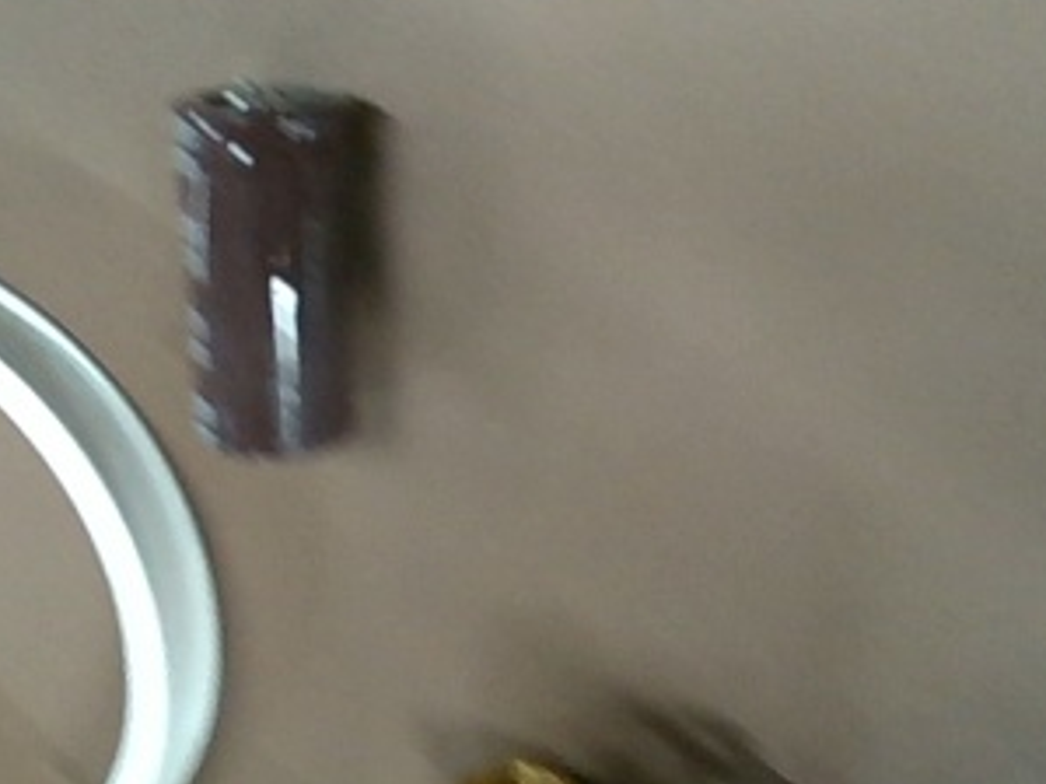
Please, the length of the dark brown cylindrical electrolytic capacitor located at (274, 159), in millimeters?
approximately 63mm
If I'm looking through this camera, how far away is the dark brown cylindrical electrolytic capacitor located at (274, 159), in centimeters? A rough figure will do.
approximately 23cm
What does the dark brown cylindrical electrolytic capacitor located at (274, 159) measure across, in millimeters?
approximately 30mm
